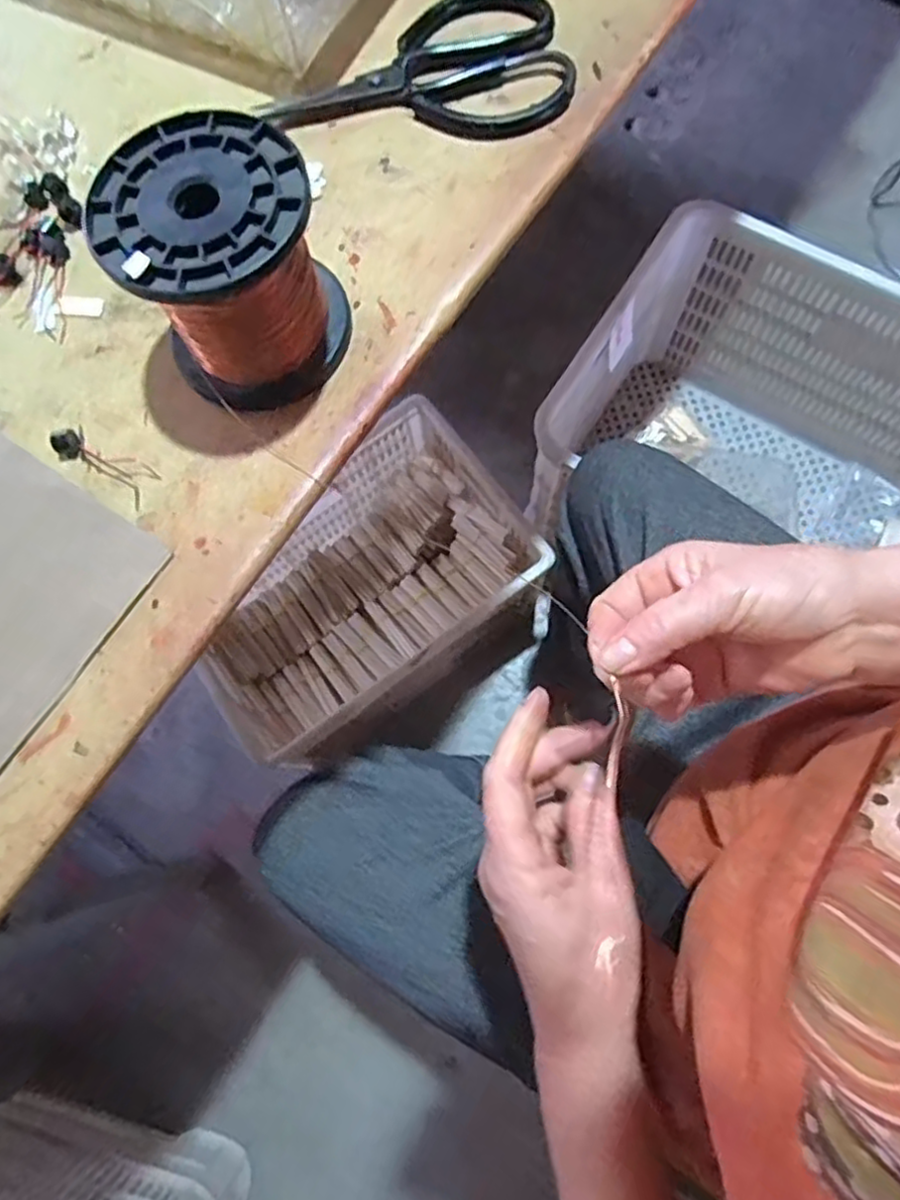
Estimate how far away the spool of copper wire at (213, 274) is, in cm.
33.3
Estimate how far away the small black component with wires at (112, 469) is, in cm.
35.3
